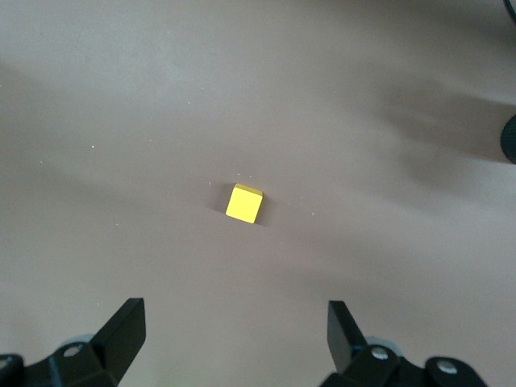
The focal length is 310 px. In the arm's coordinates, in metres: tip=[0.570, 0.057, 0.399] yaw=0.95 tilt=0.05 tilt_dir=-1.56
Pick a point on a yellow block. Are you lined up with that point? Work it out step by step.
Yellow block: at (244, 204)
Spot straight below the gripper: (259, 199)
Offset right in the image: about -0.025 m
Offset up in the image: about -0.008 m
Image right, in the arm's axes = (cos(yaw), sin(yaw)) = (cos(0.95), sin(0.95)) = (0.582, 0.813)
Image up, in the arm's axes = (-sin(yaw), cos(yaw)) = (-0.813, 0.582)
Move = offset right * image right + offset up * image up = -0.025 * (0.582, 0.813) + (-0.008) * (-0.813, 0.582) = (-0.008, -0.025) m
New position = tip + move = (0.570, 0.057) + (-0.008, -0.025) = (0.562, 0.032) m
Distance to move = sqrt((-0.008)^2 + (-0.025)^2) = 0.026 m
Lined up (within 0.02 m)? 0.026 >= 0.02, so no
